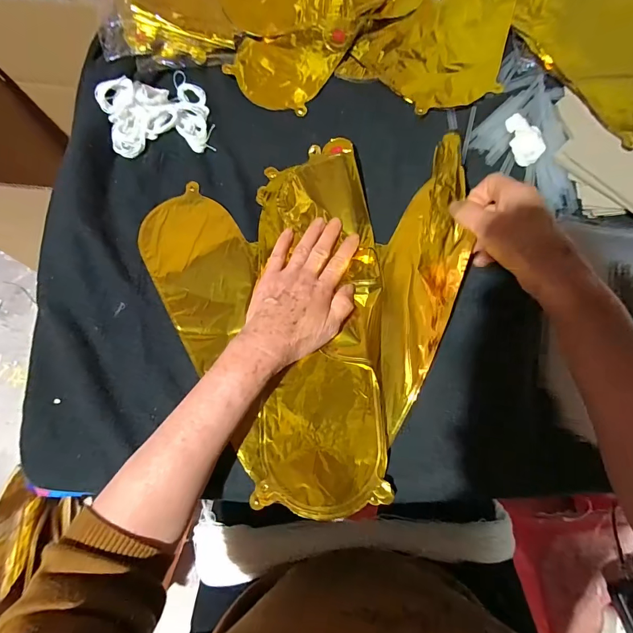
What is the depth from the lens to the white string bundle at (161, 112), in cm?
45.6
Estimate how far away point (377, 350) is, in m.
0.350
